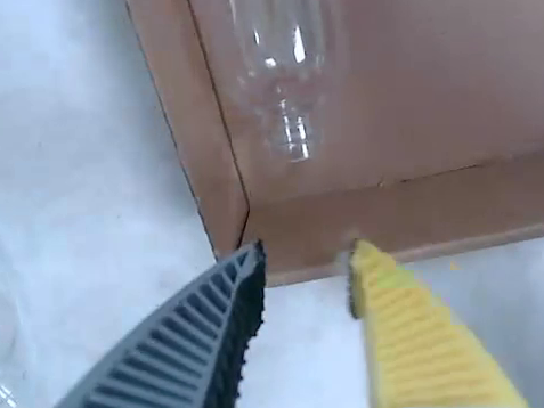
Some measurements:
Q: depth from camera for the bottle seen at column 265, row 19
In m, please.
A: 0.185 m
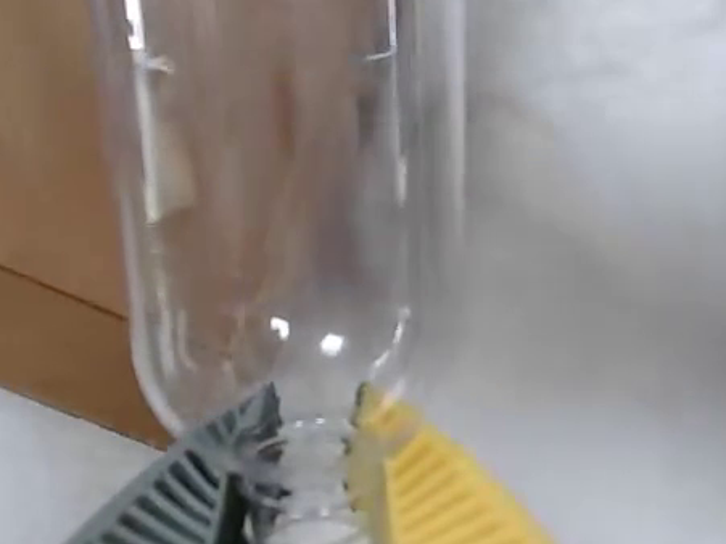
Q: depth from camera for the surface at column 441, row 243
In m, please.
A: 0.190 m
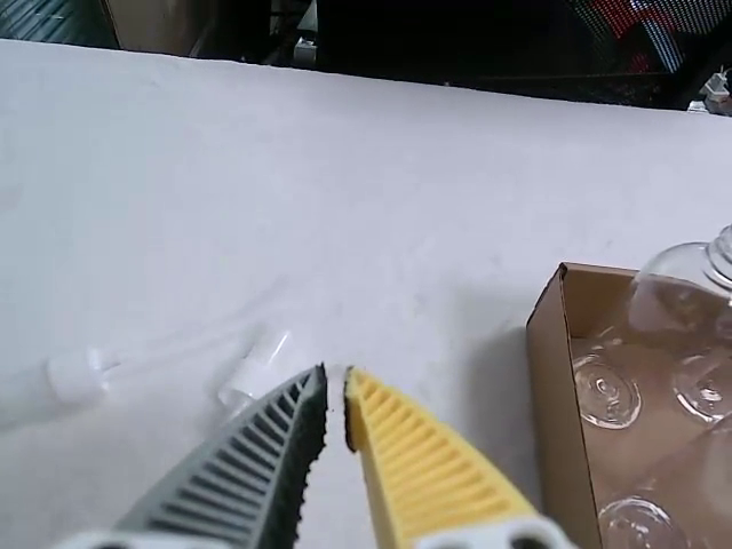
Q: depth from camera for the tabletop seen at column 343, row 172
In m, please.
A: 0.356 m
